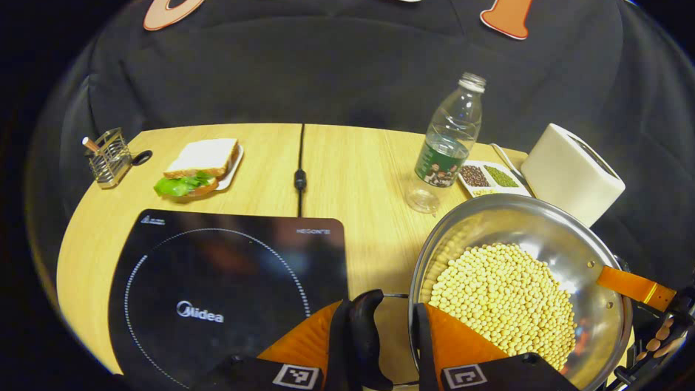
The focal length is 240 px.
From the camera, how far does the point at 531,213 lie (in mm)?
181

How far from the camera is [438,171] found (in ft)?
0.842

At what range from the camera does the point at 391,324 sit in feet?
0.628

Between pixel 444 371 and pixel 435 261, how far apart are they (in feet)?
0.390

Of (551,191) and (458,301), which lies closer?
(458,301)

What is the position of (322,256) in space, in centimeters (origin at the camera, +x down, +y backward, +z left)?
(6.6, -22.0, 2.5)

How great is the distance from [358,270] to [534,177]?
38.5 cm

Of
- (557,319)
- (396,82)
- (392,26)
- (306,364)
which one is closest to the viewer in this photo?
(306,364)

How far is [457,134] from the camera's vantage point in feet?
0.710

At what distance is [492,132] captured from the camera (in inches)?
22.62

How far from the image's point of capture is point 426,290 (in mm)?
158

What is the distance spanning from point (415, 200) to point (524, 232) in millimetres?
157

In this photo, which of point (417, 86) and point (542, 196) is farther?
point (417, 86)

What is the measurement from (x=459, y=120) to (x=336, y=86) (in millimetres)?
371

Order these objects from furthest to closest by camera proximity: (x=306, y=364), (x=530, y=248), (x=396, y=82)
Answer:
(x=396, y=82), (x=530, y=248), (x=306, y=364)

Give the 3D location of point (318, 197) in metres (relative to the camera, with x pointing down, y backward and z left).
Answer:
(0.004, -0.338, 0.042)

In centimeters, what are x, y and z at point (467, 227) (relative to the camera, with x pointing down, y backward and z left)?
(3.1, -18.1, -10.2)

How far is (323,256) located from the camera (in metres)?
0.220

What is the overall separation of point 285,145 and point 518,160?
574mm

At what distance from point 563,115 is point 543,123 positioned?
90 millimetres

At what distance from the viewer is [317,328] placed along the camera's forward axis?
0.334 feet

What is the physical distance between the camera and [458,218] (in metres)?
0.167
